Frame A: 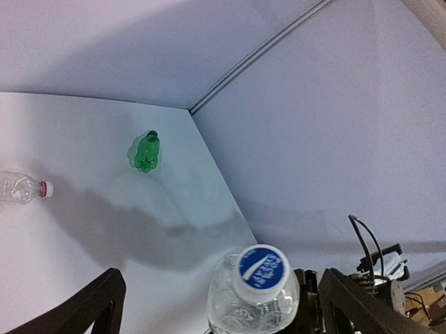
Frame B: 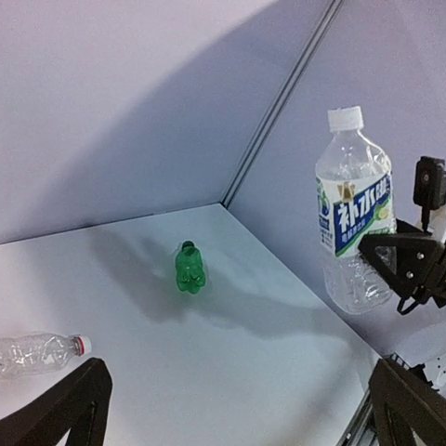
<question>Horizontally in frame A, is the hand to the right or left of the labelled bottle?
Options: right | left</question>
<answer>right</answer>
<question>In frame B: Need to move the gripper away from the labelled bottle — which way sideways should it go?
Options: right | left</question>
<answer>left</answer>
